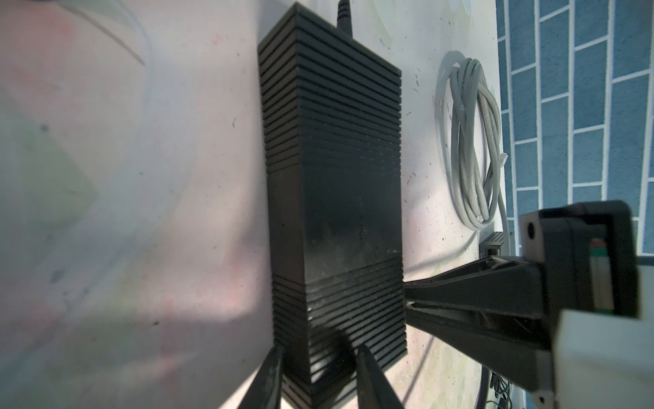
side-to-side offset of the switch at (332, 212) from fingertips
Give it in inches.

right 0.3 inches

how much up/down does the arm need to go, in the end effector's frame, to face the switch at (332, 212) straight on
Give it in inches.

up 1.9 inches

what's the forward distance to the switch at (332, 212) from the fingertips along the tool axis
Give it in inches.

0.9 inches

